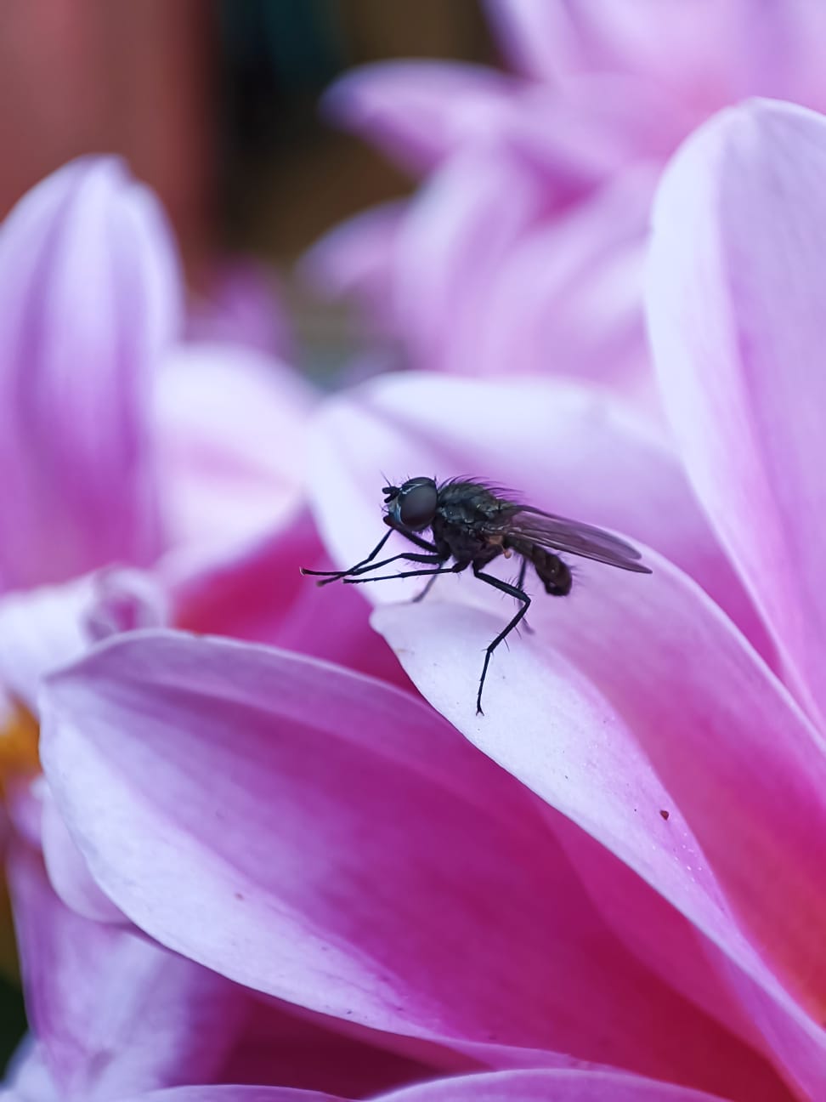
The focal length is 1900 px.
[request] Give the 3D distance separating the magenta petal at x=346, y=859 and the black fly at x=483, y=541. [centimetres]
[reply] 1.1 cm
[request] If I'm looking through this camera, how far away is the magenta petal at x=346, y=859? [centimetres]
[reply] It's about 4.7 cm away.
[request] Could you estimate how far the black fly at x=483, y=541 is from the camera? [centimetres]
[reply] Depth: 5.4 cm.
